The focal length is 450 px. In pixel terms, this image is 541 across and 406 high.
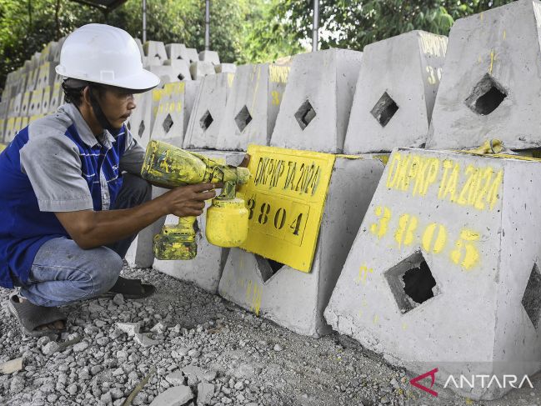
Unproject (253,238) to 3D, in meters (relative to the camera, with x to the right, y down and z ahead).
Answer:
(-0.09, 0.19, 2.38)

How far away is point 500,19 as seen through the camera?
2027 mm

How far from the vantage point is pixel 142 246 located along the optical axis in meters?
3.15

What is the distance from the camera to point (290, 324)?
7.20 ft

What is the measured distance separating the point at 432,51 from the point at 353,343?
155cm

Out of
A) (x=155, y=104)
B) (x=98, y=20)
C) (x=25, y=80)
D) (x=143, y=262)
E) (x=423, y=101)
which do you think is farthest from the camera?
(x=98, y=20)

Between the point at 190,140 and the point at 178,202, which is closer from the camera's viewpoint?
the point at 178,202

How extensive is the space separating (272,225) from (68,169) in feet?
3.23

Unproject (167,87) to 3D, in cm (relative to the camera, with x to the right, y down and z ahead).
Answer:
(-89, -100, 391)

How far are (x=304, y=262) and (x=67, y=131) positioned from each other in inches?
47.9

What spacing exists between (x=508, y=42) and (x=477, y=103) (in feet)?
0.96

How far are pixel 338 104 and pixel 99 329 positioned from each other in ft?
5.77

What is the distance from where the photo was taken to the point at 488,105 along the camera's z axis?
2.15 metres

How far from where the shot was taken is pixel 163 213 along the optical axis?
198cm

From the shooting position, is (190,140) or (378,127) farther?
(190,140)

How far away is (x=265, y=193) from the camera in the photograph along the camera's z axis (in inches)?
93.3

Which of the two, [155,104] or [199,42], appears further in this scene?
[199,42]

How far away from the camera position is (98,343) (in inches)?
81.1

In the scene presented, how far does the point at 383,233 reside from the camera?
6.25 ft

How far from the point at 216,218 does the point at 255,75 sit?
1.38 m

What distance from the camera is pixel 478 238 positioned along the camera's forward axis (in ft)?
5.31

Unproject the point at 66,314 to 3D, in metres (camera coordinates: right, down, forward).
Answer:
(-1.04, 0.57, 2.29)

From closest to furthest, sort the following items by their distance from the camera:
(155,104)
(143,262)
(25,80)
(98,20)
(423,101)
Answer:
(423,101)
(143,262)
(155,104)
(25,80)
(98,20)
